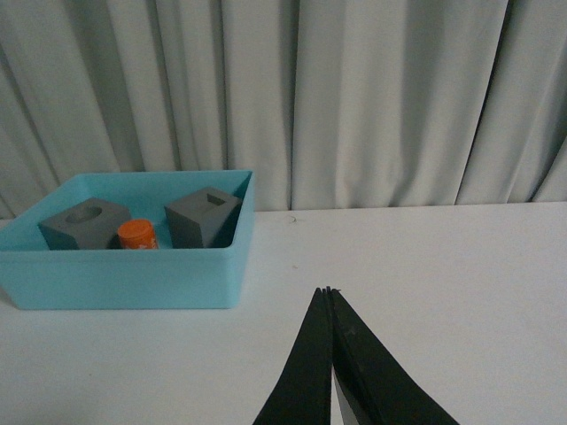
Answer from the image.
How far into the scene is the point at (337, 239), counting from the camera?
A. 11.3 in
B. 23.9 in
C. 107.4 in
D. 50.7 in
B.
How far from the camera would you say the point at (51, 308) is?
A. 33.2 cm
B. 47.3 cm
B.
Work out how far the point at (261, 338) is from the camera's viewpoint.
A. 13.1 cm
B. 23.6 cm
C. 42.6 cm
C.
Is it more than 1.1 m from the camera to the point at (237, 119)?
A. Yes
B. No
B.
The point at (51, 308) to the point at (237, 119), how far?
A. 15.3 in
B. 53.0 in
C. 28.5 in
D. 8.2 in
A.
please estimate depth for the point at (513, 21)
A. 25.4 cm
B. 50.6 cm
B.
